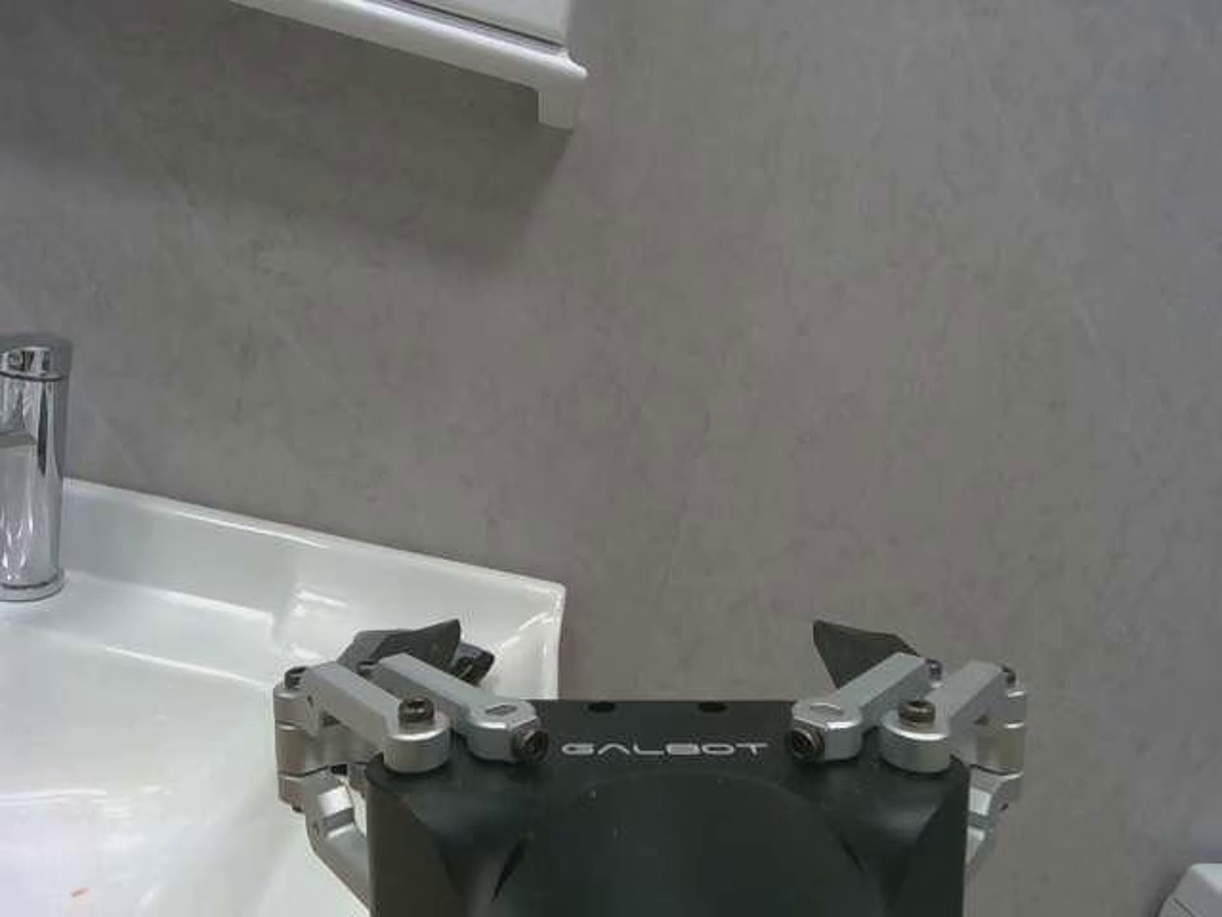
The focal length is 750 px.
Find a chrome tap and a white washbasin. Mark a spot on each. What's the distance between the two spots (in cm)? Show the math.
Chrome tap: at (35, 362), depth: about 49.4 cm
White washbasin: at (142, 810), depth: about 47.9 cm
Gap in the image plane: about 30.4 cm
Depth gap = 49.4 - 47.9 = 1.5 cm
Total distance = sqrt(gap in the image plane^2 + depth gap^2) = sqrt(30.4^2 + 1.5^2) = 30.4 cm
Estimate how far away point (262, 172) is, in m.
0.565
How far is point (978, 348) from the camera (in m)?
0.629
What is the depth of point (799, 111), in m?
0.583
